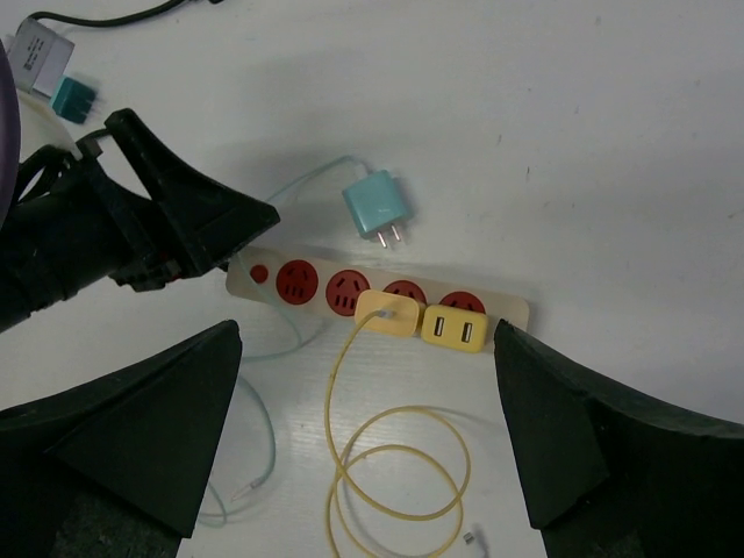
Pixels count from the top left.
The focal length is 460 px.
The cream power strip closer than 4 inches to the fingertips?
(A) Yes
(B) No
-> B
For alignment with the yellow plug at pixel x=453, y=328, what lateral step should the arm take?
(A) 2 inches left
(B) 2 inches right
-> B
How far into the scene is the yellow plug at pixel x=453, y=328, counting from the camera?
(A) 7 inches
(B) 12 inches
-> B
